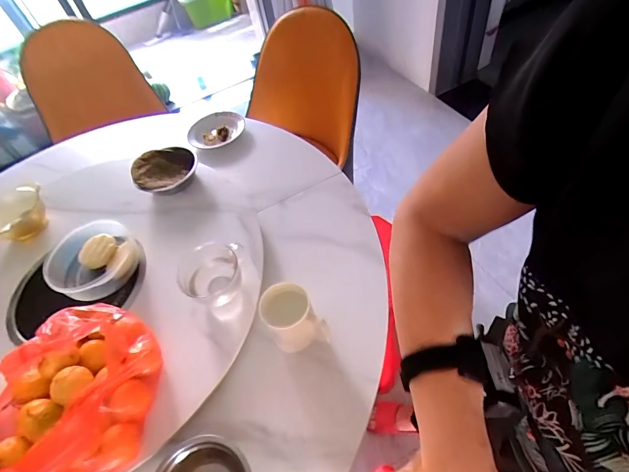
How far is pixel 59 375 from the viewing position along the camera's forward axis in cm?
52.5

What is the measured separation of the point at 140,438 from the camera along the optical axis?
1.742 feet

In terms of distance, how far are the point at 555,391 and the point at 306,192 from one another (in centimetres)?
63.9

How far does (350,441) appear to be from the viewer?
0.535 m

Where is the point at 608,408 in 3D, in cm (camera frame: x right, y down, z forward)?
(19.3, 11.3, 24.2)

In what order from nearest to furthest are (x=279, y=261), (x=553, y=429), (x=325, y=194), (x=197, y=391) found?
(x=553, y=429) < (x=197, y=391) < (x=279, y=261) < (x=325, y=194)

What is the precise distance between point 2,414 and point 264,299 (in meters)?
0.429

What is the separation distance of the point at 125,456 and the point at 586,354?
0.561 meters

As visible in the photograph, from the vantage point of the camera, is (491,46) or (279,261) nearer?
(279,261)

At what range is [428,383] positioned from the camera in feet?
1.005

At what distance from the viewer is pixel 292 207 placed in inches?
32.63

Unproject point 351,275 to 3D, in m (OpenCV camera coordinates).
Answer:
(0.075, 0.080, 0.748)

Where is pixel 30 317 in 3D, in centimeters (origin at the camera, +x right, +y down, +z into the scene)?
(-53.1, 15.2, 69.0)

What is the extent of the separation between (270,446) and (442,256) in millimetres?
391

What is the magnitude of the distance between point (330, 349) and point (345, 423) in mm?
118

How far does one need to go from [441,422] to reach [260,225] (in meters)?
0.591

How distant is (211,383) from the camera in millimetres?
602

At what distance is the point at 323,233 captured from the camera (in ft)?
2.604

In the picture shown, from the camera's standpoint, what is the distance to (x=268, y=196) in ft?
2.783

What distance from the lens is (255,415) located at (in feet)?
1.912

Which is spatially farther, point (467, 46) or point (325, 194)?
point (467, 46)

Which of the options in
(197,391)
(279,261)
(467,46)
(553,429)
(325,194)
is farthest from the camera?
(467,46)

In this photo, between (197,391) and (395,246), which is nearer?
(395,246)
